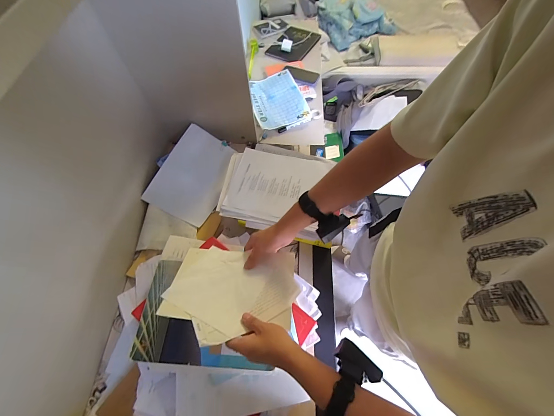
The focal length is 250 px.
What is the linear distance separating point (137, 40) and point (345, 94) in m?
1.269

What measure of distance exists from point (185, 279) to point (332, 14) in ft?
6.497

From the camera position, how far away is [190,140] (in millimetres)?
805

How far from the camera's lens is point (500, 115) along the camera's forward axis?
23.0 cm

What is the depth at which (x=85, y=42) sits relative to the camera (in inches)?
23.57

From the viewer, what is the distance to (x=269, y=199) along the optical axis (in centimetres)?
71.2

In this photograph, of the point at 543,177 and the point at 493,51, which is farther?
the point at 493,51

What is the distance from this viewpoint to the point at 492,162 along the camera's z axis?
249 mm

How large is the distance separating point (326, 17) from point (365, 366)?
204.2cm

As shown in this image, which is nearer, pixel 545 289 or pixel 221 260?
pixel 545 289

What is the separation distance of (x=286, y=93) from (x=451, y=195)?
2.782 ft

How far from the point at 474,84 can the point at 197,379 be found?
0.640m

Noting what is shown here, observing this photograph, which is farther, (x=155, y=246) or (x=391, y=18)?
(x=391, y=18)

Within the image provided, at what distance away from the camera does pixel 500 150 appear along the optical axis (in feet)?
0.782

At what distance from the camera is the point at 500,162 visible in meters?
0.242

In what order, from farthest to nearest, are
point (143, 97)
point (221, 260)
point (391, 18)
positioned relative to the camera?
point (391, 18) → point (143, 97) → point (221, 260)

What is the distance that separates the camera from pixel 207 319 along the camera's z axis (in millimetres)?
467

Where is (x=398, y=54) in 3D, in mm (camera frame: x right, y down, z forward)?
(740, -935, 1541)

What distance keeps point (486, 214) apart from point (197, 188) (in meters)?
0.763

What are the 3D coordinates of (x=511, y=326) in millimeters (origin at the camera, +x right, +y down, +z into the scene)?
(206, 104, 222)

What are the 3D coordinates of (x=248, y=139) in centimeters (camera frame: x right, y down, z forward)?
(-10.6, -25.0, 92.2)

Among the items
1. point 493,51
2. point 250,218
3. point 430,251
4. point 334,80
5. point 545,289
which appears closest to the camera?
point 545,289

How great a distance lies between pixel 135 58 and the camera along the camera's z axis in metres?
0.645
